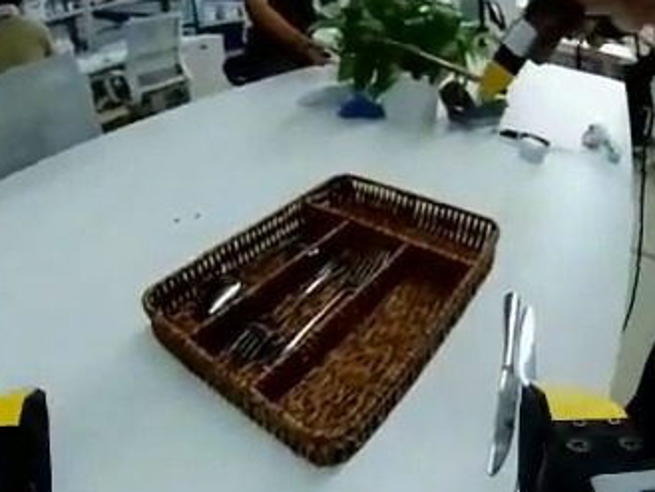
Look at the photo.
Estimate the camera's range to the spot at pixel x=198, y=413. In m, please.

Close to 0.34 meters.

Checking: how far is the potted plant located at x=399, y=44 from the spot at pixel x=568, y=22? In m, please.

Approximately 0.54 meters.

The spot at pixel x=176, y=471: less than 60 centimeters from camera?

yes

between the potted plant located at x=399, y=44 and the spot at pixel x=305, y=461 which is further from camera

The potted plant located at x=399, y=44 lies farther out.

